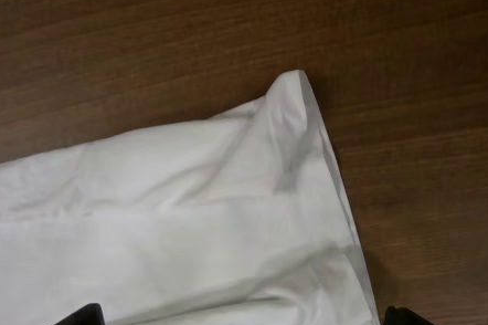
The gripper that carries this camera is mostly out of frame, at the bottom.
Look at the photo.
Still short of the white fabric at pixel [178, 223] after the jaws advance 0.07 m straight ahead? -> yes
Is the white fabric located on the left relative to the gripper in this image? -> yes
